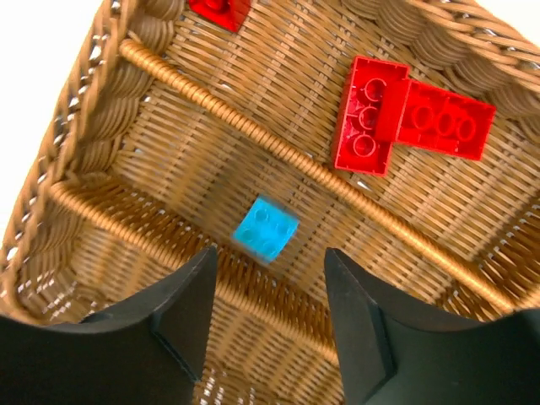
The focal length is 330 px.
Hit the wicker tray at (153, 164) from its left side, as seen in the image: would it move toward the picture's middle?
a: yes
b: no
a: yes
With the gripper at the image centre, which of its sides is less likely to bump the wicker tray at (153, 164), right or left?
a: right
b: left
a: right
